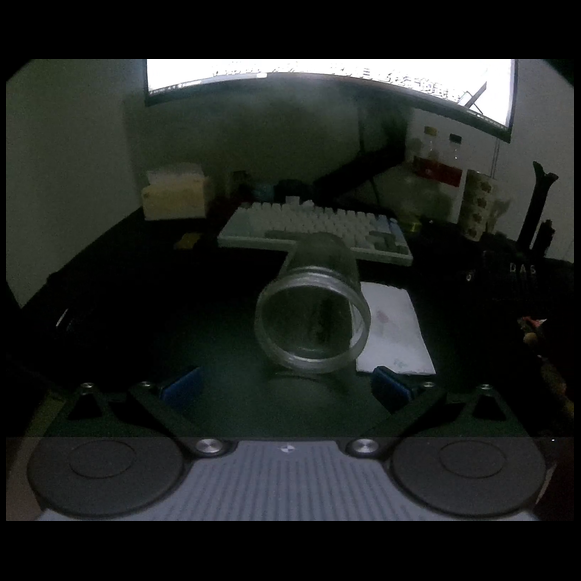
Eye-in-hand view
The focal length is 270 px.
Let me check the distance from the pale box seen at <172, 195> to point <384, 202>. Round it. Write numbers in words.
nineteen inches
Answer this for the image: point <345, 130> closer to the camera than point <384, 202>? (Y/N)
Y
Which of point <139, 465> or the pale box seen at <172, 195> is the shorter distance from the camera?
point <139, 465>
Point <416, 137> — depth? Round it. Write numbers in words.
nineteen inches
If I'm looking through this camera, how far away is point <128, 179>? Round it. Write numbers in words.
twenty-four inches
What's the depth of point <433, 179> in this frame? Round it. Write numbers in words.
twenty inches
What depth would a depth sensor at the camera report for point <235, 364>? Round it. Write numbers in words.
nine inches
